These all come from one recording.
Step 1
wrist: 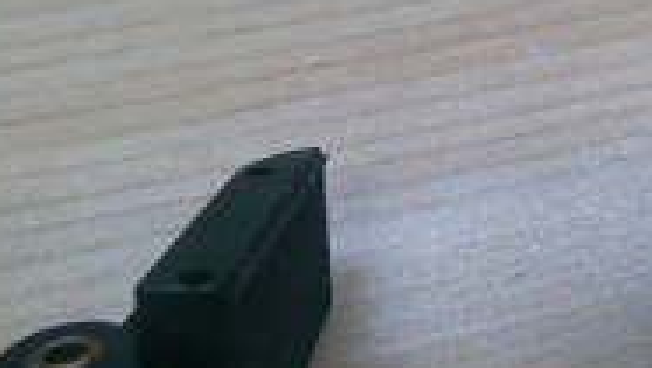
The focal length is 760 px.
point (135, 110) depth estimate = 5.1 inches.
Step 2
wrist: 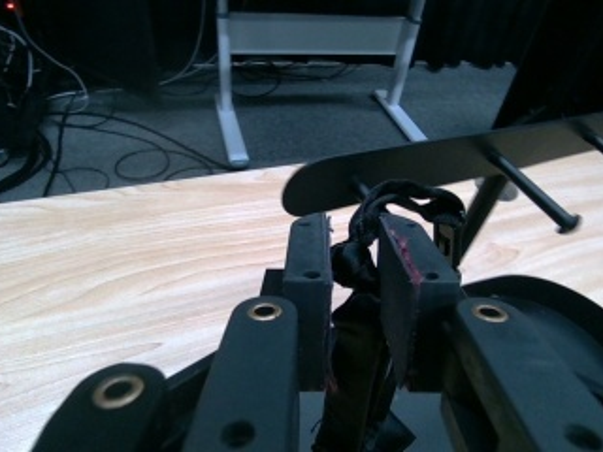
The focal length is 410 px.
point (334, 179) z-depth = 4.7 inches.
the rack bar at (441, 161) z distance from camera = 5.8 inches.
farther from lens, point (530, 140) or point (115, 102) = Point (115, 102).
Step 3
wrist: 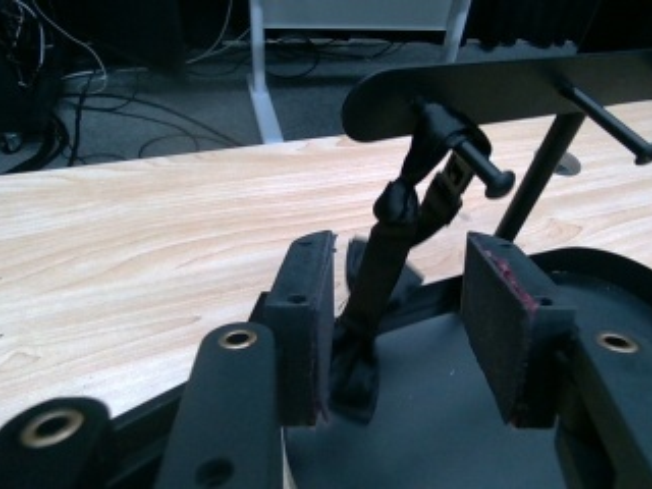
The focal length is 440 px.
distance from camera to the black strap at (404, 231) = 5.8 inches.
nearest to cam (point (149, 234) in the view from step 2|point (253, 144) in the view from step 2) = Point (149, 234) in the view from step 2.
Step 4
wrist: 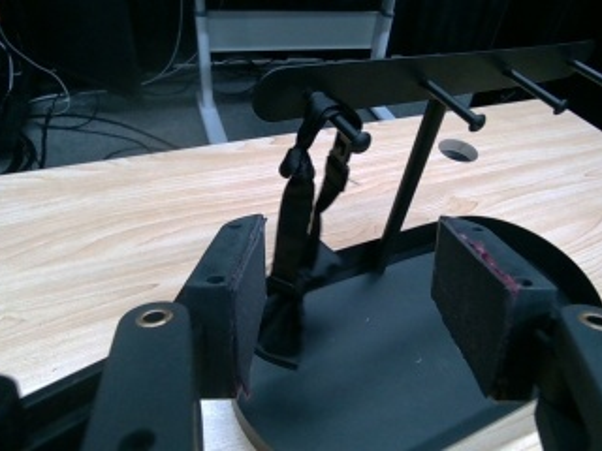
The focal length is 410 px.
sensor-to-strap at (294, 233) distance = 8.0 inches.
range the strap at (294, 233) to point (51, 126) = 64.5 inches.
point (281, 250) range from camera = 8.3 inches.
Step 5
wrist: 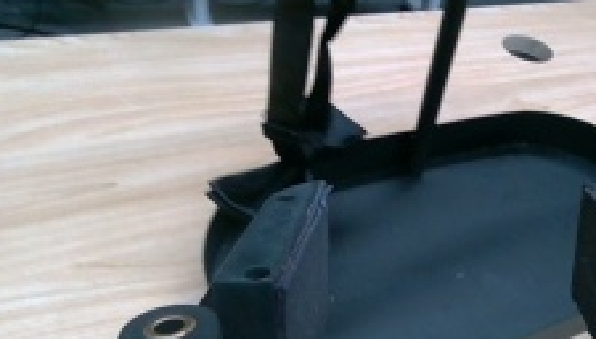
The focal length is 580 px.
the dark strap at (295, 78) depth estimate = 9.7 inches.
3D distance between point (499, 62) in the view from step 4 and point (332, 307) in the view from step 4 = 8.0 inches.
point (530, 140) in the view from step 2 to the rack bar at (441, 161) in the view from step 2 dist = 1.9 inches.
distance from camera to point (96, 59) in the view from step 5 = 18.0 inches.
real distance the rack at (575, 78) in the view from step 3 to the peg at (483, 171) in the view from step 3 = 3.0 inches.
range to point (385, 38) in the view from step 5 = 20.3 inches.
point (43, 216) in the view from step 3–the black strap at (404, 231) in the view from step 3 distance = 12.2 inches.
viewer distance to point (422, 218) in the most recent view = 13.6 inches.
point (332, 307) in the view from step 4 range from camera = 12.7 inches.
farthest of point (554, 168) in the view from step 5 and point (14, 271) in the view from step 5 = Point (554, 168) in the view from step 5.
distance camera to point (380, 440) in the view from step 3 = 9.8 inches.
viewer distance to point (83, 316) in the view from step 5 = 11.5 inches.
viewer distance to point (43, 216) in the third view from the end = 13.6 inches.
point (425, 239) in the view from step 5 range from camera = 13.1 inches.
